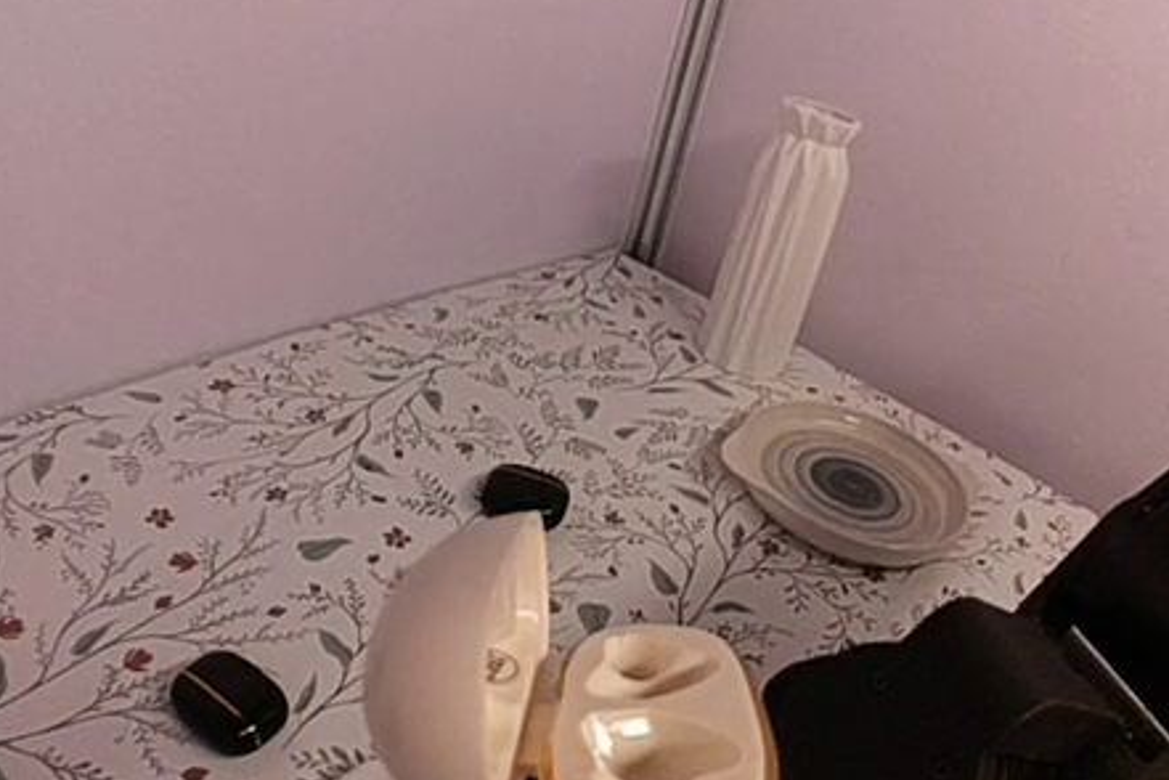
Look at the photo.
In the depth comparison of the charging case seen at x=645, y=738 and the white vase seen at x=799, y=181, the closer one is the charging case.
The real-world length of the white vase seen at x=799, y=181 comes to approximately 24.3 cm.
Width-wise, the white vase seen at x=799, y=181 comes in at 7.8 cm.
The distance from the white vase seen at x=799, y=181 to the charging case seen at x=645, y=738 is 67.0 cm.
